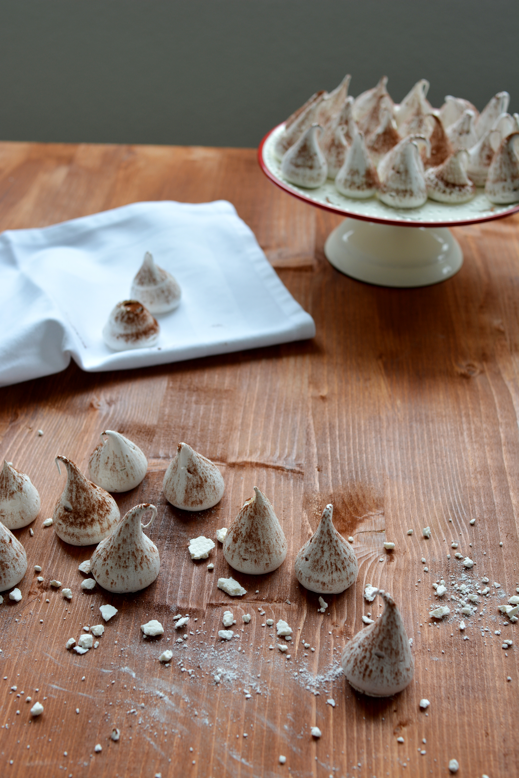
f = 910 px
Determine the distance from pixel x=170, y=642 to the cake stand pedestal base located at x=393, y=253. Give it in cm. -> 40.8 centimetres
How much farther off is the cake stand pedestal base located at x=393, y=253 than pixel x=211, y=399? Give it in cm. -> 10.8 centimetres
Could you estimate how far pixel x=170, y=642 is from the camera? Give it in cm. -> 52.7 centimetres
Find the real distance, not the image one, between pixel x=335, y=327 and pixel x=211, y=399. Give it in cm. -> 13.4 centimetres
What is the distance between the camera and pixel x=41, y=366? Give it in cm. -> 68.8 centimetres
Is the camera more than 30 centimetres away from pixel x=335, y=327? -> Yep
